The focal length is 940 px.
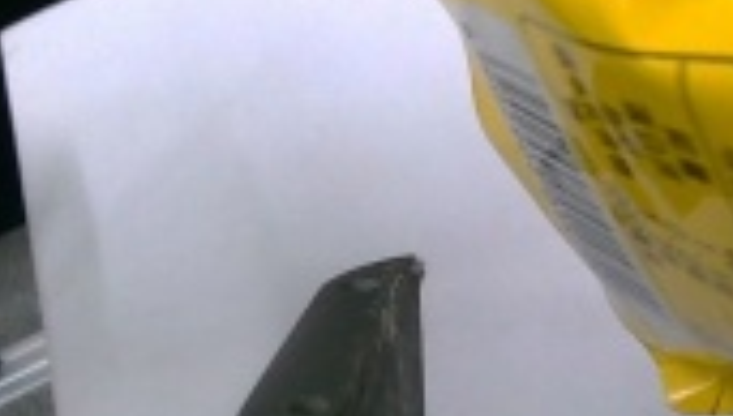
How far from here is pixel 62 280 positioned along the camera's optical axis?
27.1 cm

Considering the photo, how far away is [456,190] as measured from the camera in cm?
23.9

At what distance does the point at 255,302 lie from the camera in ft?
0.783

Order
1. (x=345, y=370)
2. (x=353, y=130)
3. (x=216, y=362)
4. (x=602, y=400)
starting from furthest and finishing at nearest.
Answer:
(x=353, y=130), (x=216, y=362), (x=602, y=400), (x=345, y=370)

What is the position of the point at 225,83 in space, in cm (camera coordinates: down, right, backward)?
(-3.8, -4.2, -30.9)

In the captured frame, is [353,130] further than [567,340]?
Yes

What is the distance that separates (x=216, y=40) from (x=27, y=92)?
0.222 feet

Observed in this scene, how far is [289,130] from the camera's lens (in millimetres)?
282

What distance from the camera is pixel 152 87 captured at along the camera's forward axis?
0.322 m

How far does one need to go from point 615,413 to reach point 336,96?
0.462 ft

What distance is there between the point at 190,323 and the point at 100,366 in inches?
0.93

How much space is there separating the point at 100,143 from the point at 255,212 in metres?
0.072

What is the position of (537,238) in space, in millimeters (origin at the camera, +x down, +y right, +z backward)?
(7, 41, -218)

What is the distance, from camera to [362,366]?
82 mm

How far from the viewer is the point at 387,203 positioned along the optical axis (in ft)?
0.804

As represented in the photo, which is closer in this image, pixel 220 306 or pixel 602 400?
pixel 602 400

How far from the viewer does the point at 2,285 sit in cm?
128.5

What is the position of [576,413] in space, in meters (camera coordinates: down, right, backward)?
(0.041, 0.042, -0.182)

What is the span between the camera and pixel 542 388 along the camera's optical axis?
0.190m

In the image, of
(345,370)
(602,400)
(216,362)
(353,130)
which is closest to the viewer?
(345,370)

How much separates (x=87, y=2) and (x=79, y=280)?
146mm

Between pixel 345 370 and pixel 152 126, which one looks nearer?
pixel 345 370

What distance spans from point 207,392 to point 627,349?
0.322ft
